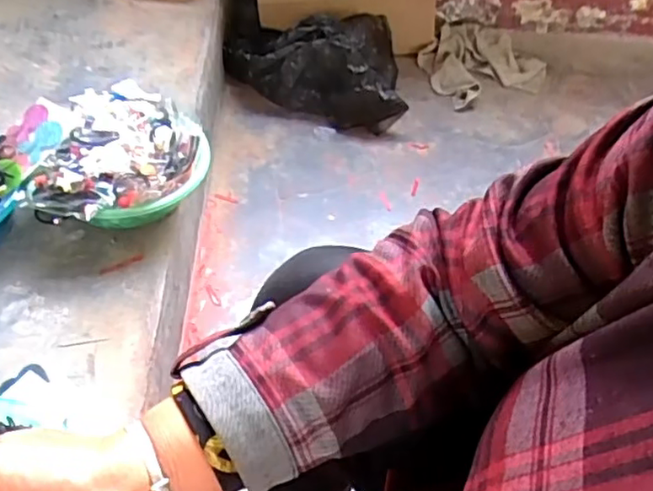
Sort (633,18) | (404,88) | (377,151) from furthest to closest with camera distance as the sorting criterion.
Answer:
(633,18) → (404,88) → (377,151)

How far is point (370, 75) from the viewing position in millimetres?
1300

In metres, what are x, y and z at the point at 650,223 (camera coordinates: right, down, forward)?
(0.130, -0.008, 0.251)

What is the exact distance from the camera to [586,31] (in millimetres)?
1709

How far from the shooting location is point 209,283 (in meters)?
1.03

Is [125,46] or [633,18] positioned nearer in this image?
[125,46]

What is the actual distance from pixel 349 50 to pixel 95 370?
89.0 centimetres

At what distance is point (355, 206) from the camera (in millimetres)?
1199

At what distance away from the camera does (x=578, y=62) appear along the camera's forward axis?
1.68 meters

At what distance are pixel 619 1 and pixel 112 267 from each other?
1506 mm

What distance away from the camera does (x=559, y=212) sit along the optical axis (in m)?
0.29

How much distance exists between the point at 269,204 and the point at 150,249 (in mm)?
407

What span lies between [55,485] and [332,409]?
0.14 meters

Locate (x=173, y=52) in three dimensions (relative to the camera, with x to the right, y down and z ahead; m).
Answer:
(-0.292, -0.364, 1.180)

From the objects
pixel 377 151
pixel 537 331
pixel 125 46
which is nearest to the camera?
pixel 537 331

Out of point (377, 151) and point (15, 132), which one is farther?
point (377, 151)

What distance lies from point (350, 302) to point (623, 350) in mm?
143

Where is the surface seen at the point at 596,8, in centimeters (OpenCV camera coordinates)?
(70.4, -61.6, 166.4)

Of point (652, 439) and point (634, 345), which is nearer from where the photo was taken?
point (652, 439)

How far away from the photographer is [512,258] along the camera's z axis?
0.30 metres

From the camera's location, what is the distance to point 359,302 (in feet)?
1.10

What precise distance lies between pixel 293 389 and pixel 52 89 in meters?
0.95

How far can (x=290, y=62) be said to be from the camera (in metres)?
1.32
